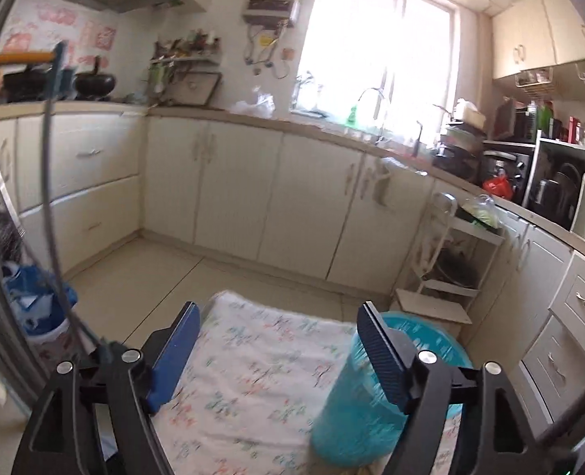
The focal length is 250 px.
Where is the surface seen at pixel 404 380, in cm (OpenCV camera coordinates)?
(3.7, 4.6, 6.7)

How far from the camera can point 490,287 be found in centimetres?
93.1

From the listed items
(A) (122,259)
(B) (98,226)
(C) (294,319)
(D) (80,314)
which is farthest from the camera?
(A) (122,259)

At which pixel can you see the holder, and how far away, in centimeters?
[365,407], 16.0 centimeters

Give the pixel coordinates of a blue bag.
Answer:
(36, 305)

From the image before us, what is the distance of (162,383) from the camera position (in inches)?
2.44

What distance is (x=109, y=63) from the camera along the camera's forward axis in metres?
1.02

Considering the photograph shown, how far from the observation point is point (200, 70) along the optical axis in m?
1.46

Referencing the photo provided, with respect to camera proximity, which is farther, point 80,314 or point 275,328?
point 80,314

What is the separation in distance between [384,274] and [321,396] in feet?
3.48

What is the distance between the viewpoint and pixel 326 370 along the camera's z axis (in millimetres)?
347

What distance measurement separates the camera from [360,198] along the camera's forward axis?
1151 mm

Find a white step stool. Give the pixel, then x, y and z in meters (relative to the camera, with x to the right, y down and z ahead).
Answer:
(433, 306), at (0.633, 0.305, 0.971)

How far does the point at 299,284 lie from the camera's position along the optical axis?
138.7 centimetres

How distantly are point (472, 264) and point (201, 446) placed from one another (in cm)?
140.7

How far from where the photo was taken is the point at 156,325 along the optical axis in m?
0.85

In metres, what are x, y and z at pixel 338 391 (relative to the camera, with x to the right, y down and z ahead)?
(0.045, 0.141, 0.198)

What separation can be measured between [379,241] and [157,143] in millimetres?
1274

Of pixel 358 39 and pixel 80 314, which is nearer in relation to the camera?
pixel 80 314

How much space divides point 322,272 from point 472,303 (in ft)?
2.75
